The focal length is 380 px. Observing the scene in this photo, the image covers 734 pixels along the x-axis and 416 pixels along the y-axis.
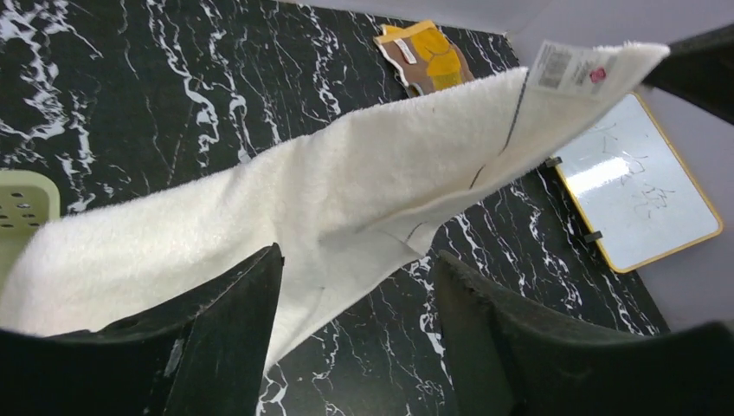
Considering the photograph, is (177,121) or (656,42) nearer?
(177,121)

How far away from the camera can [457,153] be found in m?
0.208

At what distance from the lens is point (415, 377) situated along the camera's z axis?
0.406 m

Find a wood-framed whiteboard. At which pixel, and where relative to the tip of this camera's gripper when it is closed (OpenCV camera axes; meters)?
(640, 186), offset (0.501, -0.063, 0.509)

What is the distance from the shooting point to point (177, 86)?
412 millimetres

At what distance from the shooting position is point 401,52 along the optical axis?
24.29 inches

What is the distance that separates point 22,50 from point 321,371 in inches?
16.41

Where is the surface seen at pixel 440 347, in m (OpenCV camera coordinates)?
(0.093, 0.159, 0.436)

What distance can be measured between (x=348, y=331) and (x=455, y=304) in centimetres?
29.8

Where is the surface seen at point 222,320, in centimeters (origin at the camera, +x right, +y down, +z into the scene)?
(-3.3, 2.6, 9.0)

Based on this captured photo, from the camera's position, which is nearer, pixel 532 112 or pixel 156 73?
pixel 532 112

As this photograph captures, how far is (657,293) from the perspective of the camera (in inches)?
28.82

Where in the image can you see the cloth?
[328, 182]

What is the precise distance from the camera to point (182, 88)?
41.4 centimetres

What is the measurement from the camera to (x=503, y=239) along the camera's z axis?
0.569 metres

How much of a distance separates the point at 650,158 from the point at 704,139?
0.083 m

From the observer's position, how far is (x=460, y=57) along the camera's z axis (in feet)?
2.182

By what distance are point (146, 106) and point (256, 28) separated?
0.655 feet

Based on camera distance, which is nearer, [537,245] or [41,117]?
[41,117]
